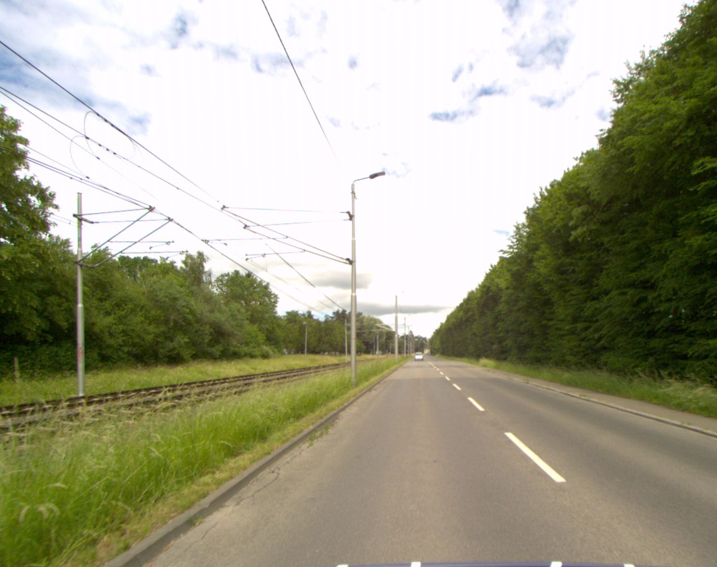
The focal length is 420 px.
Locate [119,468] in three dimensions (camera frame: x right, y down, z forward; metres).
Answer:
(-2.27, 1.80, 4.15)

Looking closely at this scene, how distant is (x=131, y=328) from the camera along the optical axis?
1255 inches

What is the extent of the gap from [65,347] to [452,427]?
85.4ft

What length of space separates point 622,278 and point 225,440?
58.4 feet

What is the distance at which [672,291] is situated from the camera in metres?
12.6

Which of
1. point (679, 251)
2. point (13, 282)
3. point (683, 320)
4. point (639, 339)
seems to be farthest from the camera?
point (13, 282)

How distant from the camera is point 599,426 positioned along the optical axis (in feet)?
27.2

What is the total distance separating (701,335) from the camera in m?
12.0

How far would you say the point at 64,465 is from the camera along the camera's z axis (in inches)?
137

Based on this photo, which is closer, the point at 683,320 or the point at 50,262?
the point at 683,320

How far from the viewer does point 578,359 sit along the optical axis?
2143 centimetres

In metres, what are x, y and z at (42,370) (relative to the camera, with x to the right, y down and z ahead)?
(-16.96, 4.97, 25.03)

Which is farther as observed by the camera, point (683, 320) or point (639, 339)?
point (639, 339)

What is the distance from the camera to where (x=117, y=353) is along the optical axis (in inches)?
1233

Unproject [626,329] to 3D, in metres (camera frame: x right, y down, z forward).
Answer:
(11.65, 1.90, 16.46)

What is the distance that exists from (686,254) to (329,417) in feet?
36.6

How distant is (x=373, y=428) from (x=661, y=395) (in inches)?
355

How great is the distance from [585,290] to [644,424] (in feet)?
46.3

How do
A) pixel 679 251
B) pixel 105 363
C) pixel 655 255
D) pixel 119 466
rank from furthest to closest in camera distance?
1. pixel 105 363
2. pixel 655 255
3. pixel 679 251
4. pixel 119 466

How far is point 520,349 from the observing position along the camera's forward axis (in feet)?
125

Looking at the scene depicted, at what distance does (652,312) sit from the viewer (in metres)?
14.8

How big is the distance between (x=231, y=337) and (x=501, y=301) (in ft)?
111
